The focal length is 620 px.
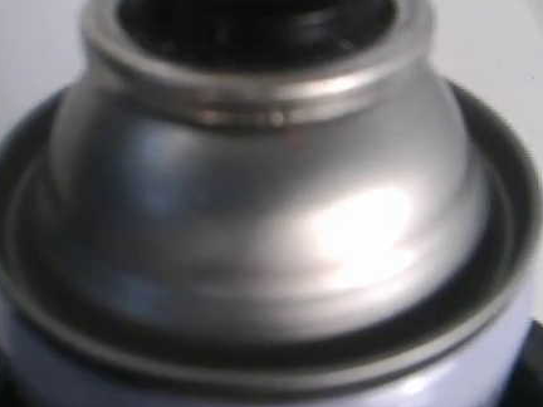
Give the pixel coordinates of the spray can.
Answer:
(260, 264)

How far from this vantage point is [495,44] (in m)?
0.340

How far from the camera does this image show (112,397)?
0.070 m

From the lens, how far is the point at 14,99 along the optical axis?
22.4 cm

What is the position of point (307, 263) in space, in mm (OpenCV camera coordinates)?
(4, 7, 71)

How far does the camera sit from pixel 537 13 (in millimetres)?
361

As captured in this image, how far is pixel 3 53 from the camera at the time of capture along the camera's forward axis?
0.226 meters

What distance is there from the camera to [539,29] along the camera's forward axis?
1.176 feet

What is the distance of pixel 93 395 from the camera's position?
2.73 inches

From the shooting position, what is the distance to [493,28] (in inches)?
13.46
